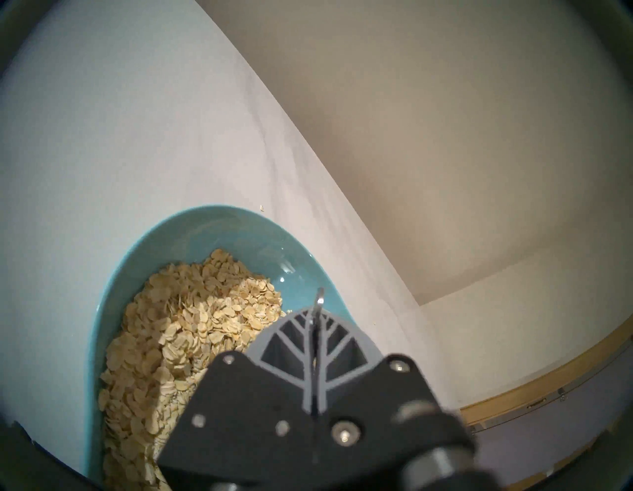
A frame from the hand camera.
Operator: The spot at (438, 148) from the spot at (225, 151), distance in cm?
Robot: 83.3
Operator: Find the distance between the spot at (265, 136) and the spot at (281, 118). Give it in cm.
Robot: 19.8
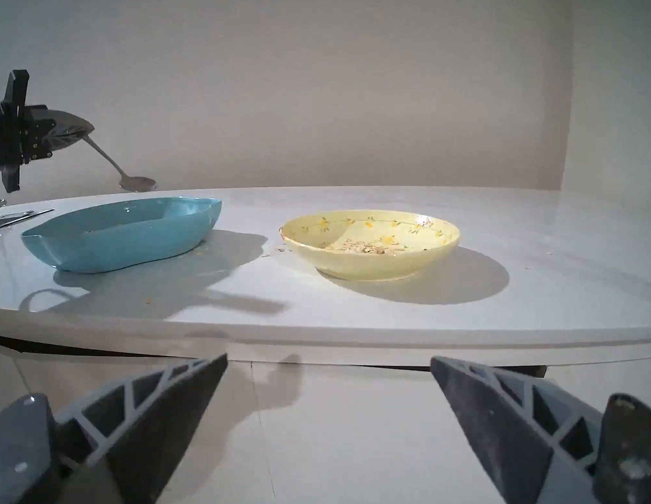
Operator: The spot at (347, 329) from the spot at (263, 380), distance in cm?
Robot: 8.2
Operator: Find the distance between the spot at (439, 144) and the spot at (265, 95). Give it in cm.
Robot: 64.6
